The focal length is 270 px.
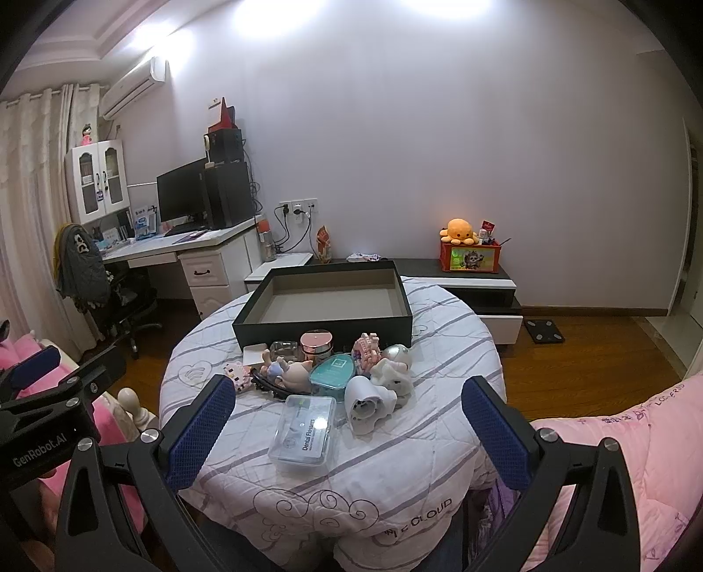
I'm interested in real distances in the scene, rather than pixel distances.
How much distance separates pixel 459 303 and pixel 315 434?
15.11 inches

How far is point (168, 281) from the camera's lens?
2081 millimetres

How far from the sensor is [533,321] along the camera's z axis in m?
1.523

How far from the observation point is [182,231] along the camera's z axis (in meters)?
1.543

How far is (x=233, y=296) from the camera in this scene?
4.473 feet

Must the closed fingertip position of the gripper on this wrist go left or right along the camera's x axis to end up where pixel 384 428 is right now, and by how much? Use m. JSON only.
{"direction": "right", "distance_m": 0.041}

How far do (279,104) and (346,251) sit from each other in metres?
1.041

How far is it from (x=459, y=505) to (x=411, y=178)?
1.517 meters

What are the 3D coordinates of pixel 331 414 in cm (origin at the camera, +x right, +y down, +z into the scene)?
(-1.6, 12.0, 27.4)

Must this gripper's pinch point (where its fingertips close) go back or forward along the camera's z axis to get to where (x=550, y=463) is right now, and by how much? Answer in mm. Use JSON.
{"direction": "back", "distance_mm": 80}

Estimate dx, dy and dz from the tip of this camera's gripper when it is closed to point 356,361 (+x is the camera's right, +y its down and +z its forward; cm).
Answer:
(1.2, 4.3, 22.9)

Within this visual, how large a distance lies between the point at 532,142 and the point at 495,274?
2.829 feet

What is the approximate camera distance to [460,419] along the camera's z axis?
270 millimetres

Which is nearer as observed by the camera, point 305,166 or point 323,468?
point 323,468

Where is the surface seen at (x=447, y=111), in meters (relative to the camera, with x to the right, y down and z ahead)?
(0.563, -1.057, 1.157)

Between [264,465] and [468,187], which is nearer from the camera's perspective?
[264,465]

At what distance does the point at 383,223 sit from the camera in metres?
1.554

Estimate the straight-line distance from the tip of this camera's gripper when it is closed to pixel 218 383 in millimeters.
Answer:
62

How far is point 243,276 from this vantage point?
4.762 ft

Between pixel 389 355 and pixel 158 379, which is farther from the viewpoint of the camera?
pixel 158 379

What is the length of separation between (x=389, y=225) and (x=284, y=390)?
1388 mm

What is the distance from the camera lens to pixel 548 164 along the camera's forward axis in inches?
44.96

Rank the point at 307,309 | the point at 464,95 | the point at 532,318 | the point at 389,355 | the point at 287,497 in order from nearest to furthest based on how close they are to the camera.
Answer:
the point at 287,497 < the point at 389,355 < the point at 307,309 < the point at 464,95 < the point at 532,318

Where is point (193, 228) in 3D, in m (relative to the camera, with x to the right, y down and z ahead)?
(-0.982, -0.471, 1.504)

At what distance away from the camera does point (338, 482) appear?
222 millimetres

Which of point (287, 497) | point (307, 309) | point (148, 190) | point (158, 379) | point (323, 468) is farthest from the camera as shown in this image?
point (148, 190)

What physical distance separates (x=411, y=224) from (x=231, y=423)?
147.1 cm
